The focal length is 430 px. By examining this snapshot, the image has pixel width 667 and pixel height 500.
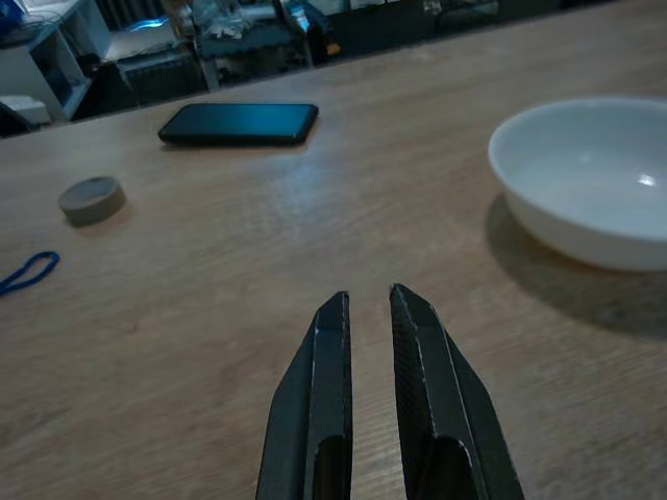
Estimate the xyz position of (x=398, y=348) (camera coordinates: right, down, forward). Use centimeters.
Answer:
(1.3, 2.2, 9.4)

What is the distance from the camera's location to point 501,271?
0.248 meters

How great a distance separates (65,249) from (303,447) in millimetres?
343

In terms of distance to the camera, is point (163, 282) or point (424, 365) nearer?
point (424, 365)

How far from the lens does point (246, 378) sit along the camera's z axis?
218 millimetres

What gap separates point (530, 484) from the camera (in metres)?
0.163

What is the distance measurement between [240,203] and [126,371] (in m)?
0.161

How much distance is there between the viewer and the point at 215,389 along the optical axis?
0.215 m

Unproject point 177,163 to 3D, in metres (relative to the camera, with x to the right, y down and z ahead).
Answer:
(-0.161, -0.086, 0.425)

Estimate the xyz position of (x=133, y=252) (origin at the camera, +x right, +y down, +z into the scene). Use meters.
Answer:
(-0.154, 0.002, 0.318)

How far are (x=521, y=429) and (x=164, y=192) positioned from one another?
0.336 meters

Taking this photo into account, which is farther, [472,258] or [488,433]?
[472,258]

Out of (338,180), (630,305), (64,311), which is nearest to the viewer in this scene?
(630,305)

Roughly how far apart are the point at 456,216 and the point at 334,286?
0.102 m

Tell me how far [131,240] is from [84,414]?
15.1 cm

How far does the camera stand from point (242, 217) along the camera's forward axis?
0.333 meters

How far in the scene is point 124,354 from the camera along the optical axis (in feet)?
0.792

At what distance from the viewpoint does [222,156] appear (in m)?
0.422

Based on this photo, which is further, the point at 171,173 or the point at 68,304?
the point at 171,173

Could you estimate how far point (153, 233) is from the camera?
1.094 ft

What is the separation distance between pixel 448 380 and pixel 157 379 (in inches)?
7.68

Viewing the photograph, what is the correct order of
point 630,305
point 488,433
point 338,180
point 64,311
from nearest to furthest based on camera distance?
point 488,433 → point 630,305 → point 64,311 → point 338,180

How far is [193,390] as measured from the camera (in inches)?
8.53
